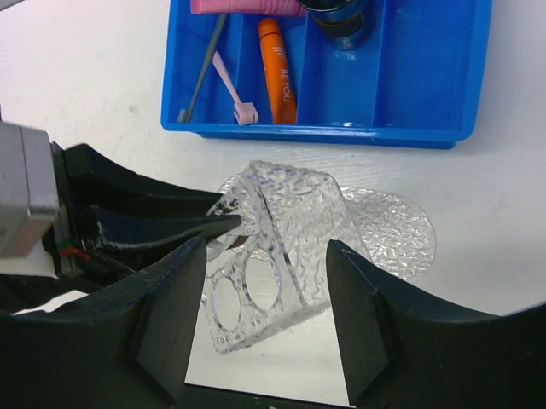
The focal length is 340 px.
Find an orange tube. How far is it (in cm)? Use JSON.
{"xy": [271, 44], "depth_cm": 42.0}
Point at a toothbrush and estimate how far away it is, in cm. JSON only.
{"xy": [245, 112], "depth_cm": 36.6}
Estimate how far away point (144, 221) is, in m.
0.199
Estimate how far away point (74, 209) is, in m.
0.170
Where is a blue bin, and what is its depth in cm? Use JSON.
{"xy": [404, 89], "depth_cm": 39.0}
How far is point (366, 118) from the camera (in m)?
0.406
